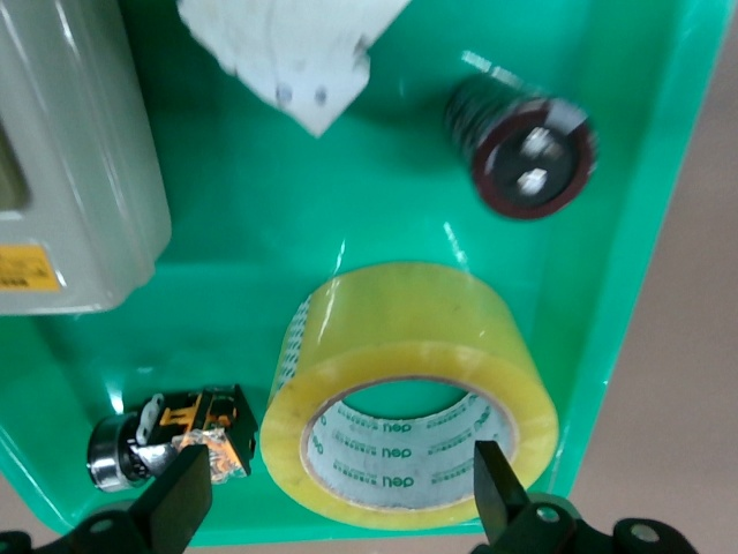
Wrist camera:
Q: Need to move the gripper away from the beige box at x=69, y=172 — which way sideways should it go?
Options: left | right
A: right
Q: Is the tape at x=409, y=392 to the left of the fingers?
Options: No | Yes
A: No
Q: in the photo, does the beige box at x=69, y=172 have to go down or up to get to the tape at x=409, y=392?
Options: up | down
A: down
Q: Does sliding the beige box at x=69, y=172 across to the tape at x=409, y=392 bring it closer to the camera or take it farther from the camera?
Options: farther | closer
A: farther
